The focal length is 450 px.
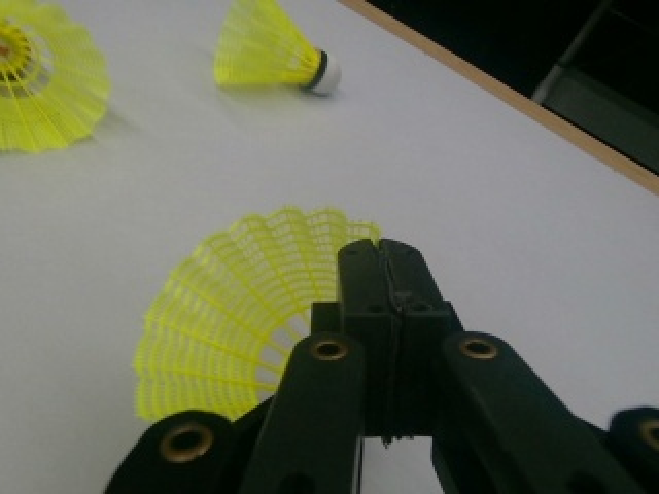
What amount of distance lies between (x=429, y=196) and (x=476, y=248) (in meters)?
0.044

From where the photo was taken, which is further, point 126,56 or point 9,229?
point 126,56

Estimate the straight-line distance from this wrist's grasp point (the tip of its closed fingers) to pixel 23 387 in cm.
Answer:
11.7

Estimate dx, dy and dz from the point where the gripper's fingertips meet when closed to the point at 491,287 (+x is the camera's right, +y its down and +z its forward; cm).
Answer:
(7.5, 1.3, 12.4)

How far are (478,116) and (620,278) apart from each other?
170 millimetres

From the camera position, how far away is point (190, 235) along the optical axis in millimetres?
201

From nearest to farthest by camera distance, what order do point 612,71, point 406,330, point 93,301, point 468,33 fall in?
point 406,330, point 93,301, point 612,71, point 468,33

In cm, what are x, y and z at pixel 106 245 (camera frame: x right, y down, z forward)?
(-9.2, 0.0, 18.4)

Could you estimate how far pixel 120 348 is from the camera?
6.24 inches

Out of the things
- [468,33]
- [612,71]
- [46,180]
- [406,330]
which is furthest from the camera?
[468,33]

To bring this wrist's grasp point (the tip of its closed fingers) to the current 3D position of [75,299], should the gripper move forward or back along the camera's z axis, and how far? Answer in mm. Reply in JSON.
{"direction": "forward", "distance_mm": 54}

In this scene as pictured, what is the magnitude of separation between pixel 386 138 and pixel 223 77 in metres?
0.113

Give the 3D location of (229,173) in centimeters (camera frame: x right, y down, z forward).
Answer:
(-5.2, -3.8, 23.5)

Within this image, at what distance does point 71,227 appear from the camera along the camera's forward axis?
0.185 metres

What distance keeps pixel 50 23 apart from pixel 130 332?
138 mm

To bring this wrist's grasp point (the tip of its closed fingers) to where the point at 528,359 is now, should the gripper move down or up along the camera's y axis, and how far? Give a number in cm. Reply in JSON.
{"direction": "down", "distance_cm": 4.5}

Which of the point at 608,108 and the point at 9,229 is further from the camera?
the point at 608,108

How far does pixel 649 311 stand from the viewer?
0.861 feet

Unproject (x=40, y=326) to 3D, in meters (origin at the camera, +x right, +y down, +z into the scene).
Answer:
(-0.101, 0.028, 0.156)

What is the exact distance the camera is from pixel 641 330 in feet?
0.817

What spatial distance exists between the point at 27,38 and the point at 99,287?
5.30 inches

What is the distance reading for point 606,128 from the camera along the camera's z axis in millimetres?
1551

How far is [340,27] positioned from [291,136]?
19.2cm

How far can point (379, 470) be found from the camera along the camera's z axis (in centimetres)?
15.7

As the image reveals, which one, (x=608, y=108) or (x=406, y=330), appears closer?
(x=406, y=330)

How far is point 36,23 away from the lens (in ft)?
0.633

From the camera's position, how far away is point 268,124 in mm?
275
